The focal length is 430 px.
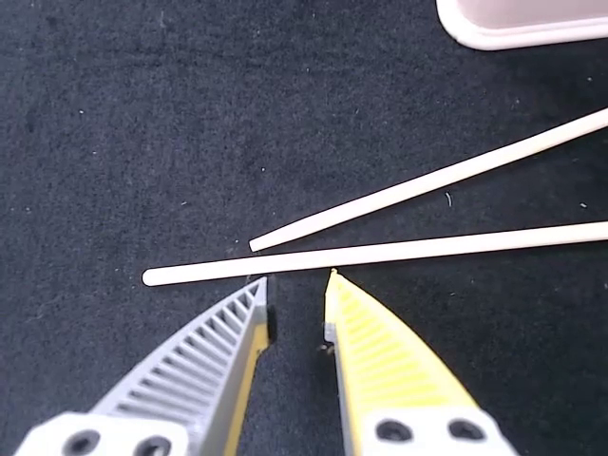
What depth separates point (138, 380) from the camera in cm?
8.8

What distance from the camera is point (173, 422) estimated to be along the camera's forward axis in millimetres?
78

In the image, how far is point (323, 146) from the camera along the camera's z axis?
6.19 inches

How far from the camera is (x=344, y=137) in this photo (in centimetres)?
15.7

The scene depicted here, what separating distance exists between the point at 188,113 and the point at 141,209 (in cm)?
4.1

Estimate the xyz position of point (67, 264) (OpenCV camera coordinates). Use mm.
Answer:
(-82, 15, 159)

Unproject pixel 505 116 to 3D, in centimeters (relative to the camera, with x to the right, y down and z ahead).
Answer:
(7.4, -3.7, 15.2)

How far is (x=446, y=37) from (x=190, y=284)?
13.0 centimetres

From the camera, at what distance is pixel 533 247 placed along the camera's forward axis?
0.141m

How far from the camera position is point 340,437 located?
0.136 meters

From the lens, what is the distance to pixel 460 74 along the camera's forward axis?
0.157 m

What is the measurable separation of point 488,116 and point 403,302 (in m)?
0.072

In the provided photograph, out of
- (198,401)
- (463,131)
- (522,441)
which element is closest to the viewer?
(198,401)

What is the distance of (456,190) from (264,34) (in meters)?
0.095

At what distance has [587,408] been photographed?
13.0 centimetres

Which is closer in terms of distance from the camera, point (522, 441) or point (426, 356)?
point (426, 356)

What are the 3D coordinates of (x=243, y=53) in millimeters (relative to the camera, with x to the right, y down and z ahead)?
(-20, -66, 170)

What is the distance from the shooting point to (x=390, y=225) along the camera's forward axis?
0.486ft

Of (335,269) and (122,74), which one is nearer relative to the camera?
(335,269)

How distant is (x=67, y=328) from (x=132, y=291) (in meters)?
0.026

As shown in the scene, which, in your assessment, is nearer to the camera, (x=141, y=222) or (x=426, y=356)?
(x=426, y=356)

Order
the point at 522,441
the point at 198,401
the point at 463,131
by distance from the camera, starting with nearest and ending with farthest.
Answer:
the point at 198,401 → the point at 522,441 → the point at 463,131

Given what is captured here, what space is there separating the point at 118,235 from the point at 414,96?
11.9 cm
